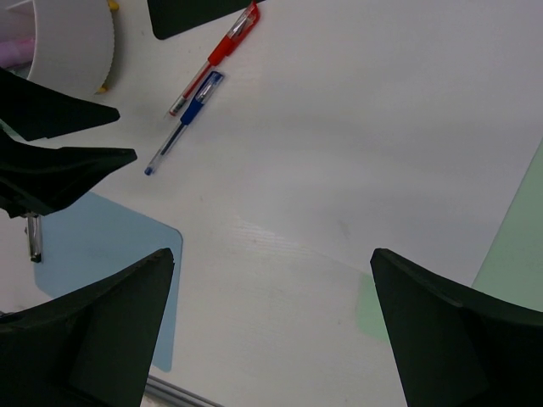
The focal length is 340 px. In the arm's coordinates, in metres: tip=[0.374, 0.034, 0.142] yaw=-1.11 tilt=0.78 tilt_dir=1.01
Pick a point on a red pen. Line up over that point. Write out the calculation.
Red pen: at (248, 20)
Where the gripper would land: (356, 200)
Gap right in the picture ≈ -0.097 m
Gap up in the picture ≈ 0.153 m
Picture right, in the arm's axes = (cos(yaw), sin(yaw)) = (cos(-1.11), sin(-1.11)) = (0.445, -0.896)
Picture up, in the arm's axes = (-sin(yaw), cos(yaw)) = (0.896, 0.445)
Move = gap right × picture right + gap up × picture up = -0.097 × (0.445, -0.896) + 0.153 × (0.896, 0.445) = (0.094, 0.155) m
Target = tip + move = (0.374, 0.034) + (0.094, 0.155) = (0.468, 0.189) m
Distance to move = √(0.094² + 0.155²) = 0.181 m
Lined up already (within 0.02 m)? 0.181 ≥ 0.02, so no
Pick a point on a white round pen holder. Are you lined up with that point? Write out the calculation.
White round pen holder: at (72, 30)
Where the gripper would land: (356, 200)
Gap right in the picture ≈ -0.252 m
Gap up in the picture ≈ 0.153 m
Picture right, in the arm's axes = (cos(yaw), sin(yaw)) = (cos(-1.11), sin(-1.11)) = (0.445, -0.896)
Picture up, in the arm's axes = (-sin(yaw), cos(yaw)) = (0.896, 0.445)
Move = gap right × picture right + gap up × picture up = -0.252 × (0.445, -0.896) + 0.153 × (0.896, 0.445) = (0.025, 0.294) m
Target = tip + move = (0.374, 0.034) + (0.025, 0.294) = (0.399, 0.328) m
Distance to move = √(0.025² + 0.294²) = 0.295 m
Lined up (within 0.02 m)? 0.295 ≥ 0.02, so no
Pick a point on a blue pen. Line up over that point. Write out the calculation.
Blue pen: at (215, 76)
Where the gripper would land: (356, 200)
Gap right in the picture ≈ -0.134 m
Gap up in the picture ≈ 0.110 m
Picture right, in the arm's axes = (cos(yaw), sin(yaw)) = (cos(-1.11), sin(-1.11)) = (0.445, -0.896)
Picture up, in the arm's axes = (-sin(yaw), cos(yaw)) = (0.896, 0.445)
Move = gap right × picture right + gap up × picture up = -0.134 × (0.445, -0.896) + 0.110 × (0.896, 0.445) = (0.039, 0.169) m
Target = tip + move = (0.374, 0.034) + (0.039, 0.169) = (0.413, 0.203) m
Distance to move = √(0.039² + 0.169²) = 0.173 m
Lined up already (within 0.02 m)? 0.173 ≥ 0.02, so no
